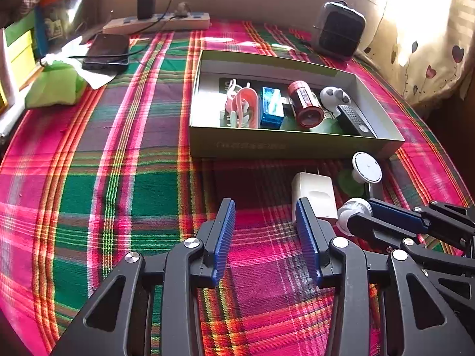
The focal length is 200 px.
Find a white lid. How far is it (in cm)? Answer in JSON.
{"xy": [367, 167], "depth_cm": 16.5}
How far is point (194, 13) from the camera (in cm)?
38.6
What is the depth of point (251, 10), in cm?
49.0
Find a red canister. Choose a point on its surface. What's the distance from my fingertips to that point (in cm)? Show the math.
Where the fingertips would meet: at (263, 204), depth ≈ 13.1 cm
Red canister: at (305, 104), depth ≈ 20.4 cm
Ahead = object depth - fingertip depth = 20.4 - 13.1 = 7.3 cm
Right of the fingertips ≈ 4.3 cm
Down from the fingertips ≈ -8.4 cm
Distance = √(ahead² + right² + down²) = √(7.3² + 4.3² + (-8.4)²) = 11.9 cm
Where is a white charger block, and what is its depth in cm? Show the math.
Position in the image: (314, 193)
Opposite edges: (291, 197), (334, 195)
Span in the image = √((334 - 291)² + (197 - 195)²) = 43 px
Physical span ≈ 3.4 cm
Depth = focal length × physical span / span in the image = 200 × 3.4 / 43 = 15.8 cm
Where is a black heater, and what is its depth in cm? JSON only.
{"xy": [339, 31], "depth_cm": 38.2}
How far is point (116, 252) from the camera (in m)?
0.100
